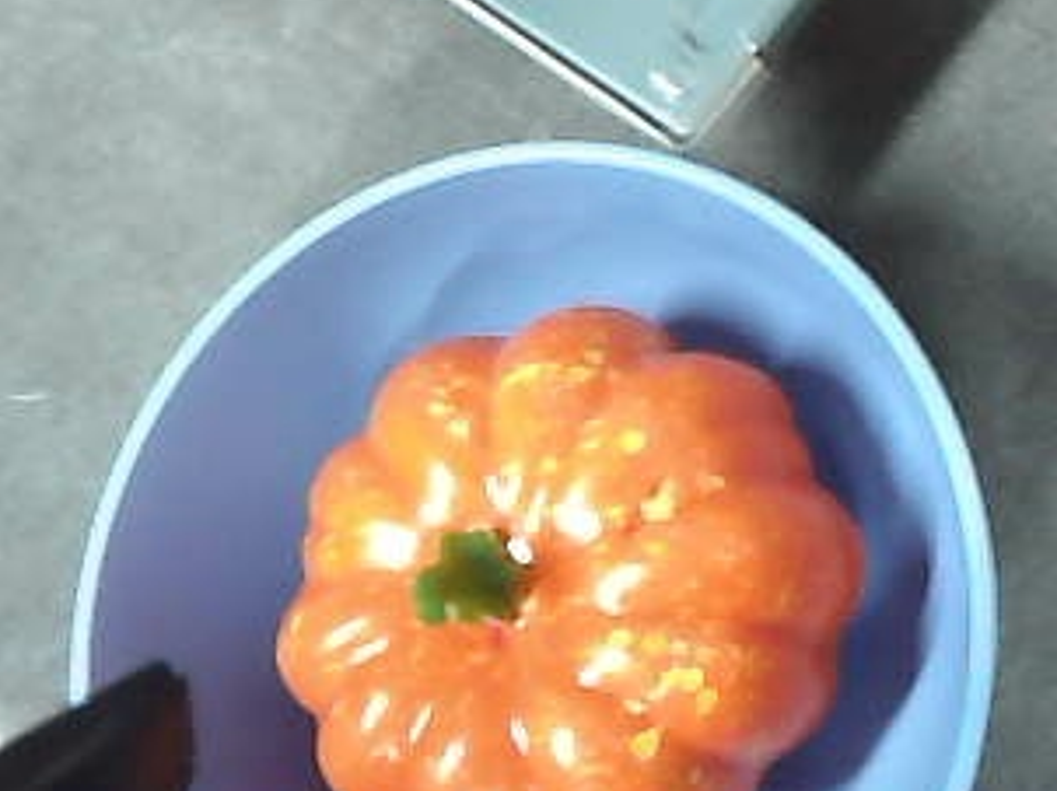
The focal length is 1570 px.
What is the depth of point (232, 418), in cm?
24.4
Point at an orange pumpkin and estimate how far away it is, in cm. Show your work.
Pixel: (572, 607)
Endpoints: (338, 449), (797, 744)
Size in pixels = sqrt((797 - 338)^2 + (744 - 449)^2) = 546 px
Physical size ≈ 7.7 cm
Distance from the camera = focal length * physical size / size in pixels = 1570 * 7.7 / 546 = 22.1 cm
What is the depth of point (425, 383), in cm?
22.1
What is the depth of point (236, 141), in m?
0.313
